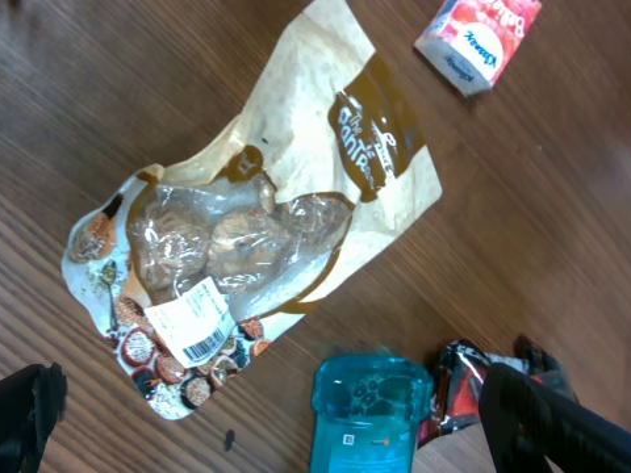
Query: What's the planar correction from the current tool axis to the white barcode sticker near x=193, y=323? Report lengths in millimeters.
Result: 39 to the left and 66 down
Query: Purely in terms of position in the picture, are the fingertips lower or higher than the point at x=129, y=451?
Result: higher
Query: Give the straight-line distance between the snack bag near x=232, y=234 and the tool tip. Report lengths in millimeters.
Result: 127
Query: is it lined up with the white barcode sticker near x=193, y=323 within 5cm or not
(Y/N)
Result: N
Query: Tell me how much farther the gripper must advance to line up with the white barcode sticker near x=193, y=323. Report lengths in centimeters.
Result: 10.9
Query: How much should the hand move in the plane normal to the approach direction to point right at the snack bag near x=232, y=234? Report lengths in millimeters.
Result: 19 to the left and 22 down
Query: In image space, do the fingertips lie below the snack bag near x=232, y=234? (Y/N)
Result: Y
